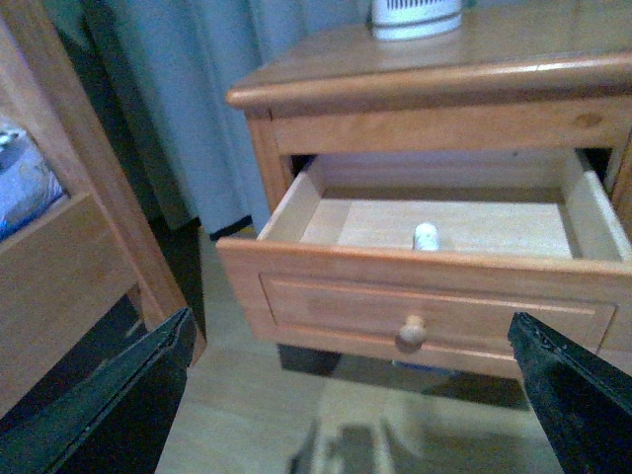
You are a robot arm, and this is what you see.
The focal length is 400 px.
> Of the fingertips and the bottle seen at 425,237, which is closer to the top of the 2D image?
The bottle seen at 425,237 is nearer the top of the 2D image than the fingertips.
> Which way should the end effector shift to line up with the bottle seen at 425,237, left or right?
Right!
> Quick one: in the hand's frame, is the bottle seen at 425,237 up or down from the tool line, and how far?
You'd move 13.7 cm down.
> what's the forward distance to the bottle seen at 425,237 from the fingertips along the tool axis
29.1 cm along the approach axis.
